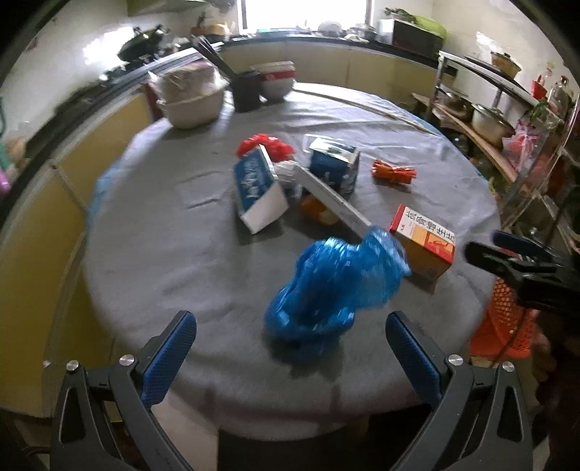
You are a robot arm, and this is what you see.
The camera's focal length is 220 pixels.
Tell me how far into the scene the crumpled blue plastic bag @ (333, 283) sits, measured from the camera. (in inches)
I'd estimate 5.1 in.
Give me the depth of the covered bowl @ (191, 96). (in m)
The camera is 0.371 m from the covered bowl @ (191, 96).
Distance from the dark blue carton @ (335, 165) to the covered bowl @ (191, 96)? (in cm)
Roughly 37.9 cm in a straight line.
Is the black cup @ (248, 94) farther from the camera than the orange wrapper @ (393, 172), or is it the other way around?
The black cup is deeper.
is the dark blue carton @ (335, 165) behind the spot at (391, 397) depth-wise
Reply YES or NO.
YES.
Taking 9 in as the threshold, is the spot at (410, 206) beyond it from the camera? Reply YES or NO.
YES.
